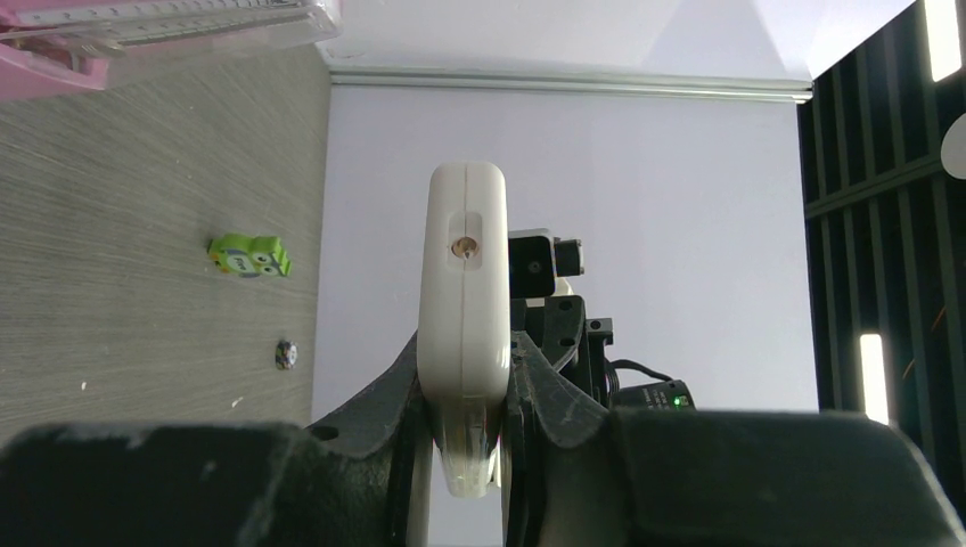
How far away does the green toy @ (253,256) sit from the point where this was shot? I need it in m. 0.488 metres
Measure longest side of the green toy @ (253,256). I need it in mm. 74 millimetres
